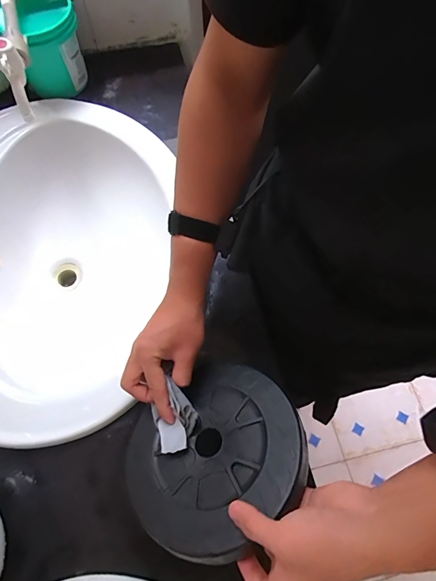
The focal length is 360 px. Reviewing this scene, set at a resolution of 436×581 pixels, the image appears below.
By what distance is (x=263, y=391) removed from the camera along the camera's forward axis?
38.8cm

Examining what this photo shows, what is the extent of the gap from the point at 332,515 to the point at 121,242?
0.589m

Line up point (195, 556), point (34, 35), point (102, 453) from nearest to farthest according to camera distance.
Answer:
point (195, 556) < point (102, 453) < point (34, 35)

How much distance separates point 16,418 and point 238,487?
0.277 m

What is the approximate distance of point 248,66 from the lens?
12.35 inches

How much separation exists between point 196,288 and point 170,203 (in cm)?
42.1

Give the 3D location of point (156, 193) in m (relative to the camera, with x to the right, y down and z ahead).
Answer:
(-0.129, -0.204, 0.736)

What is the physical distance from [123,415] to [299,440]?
0.219m

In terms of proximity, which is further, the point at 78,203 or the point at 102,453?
the point at 78,203

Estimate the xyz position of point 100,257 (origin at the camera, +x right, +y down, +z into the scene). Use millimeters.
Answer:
(-234, -66, 700)

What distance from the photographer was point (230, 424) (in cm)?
37.8

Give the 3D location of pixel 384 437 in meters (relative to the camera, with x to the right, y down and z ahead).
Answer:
(0.523, 0.461, 1.180)

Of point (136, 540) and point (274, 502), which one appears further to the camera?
point (136, 540)

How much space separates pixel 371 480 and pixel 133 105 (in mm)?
1205

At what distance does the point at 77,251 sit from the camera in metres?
0.673

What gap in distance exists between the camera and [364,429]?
118.6 centimetres

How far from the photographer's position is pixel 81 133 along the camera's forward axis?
2.026 feet

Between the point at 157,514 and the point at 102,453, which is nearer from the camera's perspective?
the point at 157,514

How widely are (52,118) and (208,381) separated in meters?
0.523

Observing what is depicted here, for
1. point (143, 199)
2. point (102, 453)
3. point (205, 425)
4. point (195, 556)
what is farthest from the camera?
point (143, 199)

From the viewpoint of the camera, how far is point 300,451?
341 millimetres

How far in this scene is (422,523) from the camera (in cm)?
26.2

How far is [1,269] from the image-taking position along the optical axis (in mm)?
569
